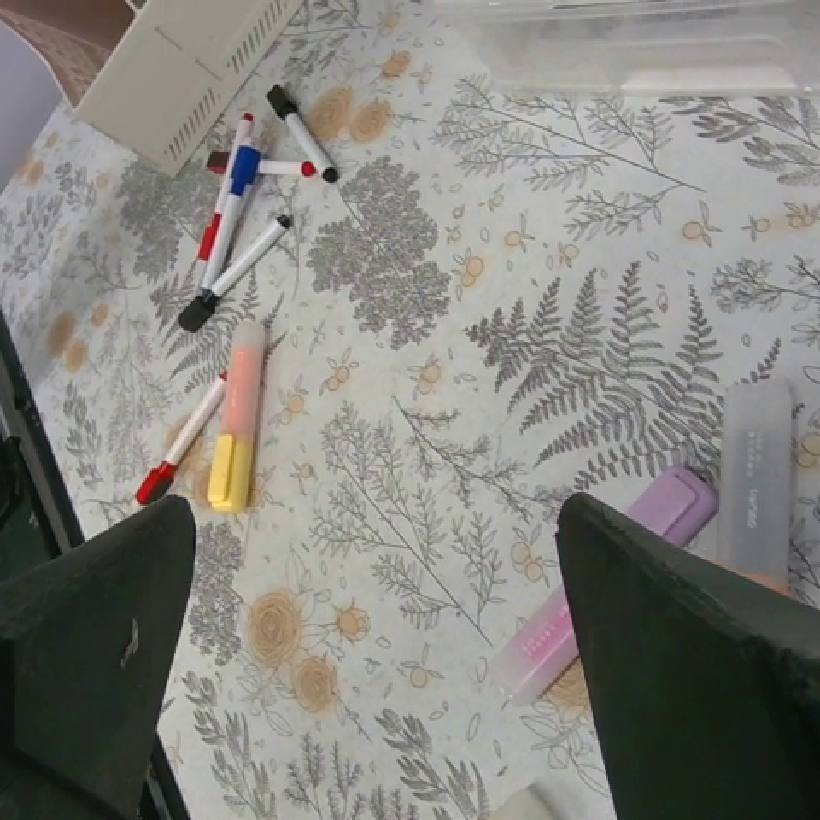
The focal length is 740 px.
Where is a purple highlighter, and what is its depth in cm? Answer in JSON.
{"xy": [677, 504], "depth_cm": 28.1}
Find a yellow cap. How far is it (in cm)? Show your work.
Location: (229, 487)
Opposite edges: (225, 511), (238, 435)
Span in pixels = √((238 - 225)² + (511 - 435)²) = 77 px
Actual span ≈ 4.5 cm
Depth = focal length × actual span / span in pixels = 740 × 4.5 / 77 = 43.2 cm
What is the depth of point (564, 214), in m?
0.362
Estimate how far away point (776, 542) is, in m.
0.261
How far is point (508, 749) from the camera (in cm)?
31.3
